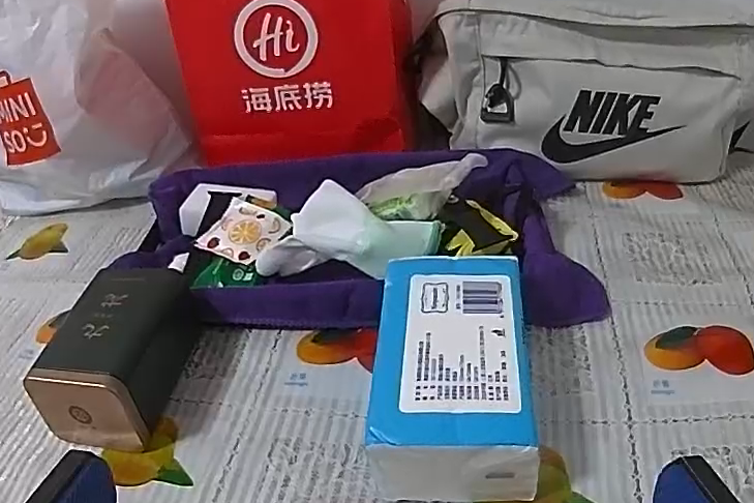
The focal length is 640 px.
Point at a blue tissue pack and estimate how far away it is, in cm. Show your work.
Pixel: (450, 404)
Edges: (371, 379), (531, 379)
Size in pixels = 531 - 371 = 160 px
True size ~ 8.7 cm
Depth = focal length * true size / size in pixels = 640 * 8.7 / 160 = 34.8 cm
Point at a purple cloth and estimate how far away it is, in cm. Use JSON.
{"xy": [559, 292], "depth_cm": 44.8}
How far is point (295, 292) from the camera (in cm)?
45.5
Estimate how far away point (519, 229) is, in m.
0.508
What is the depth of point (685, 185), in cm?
60.2
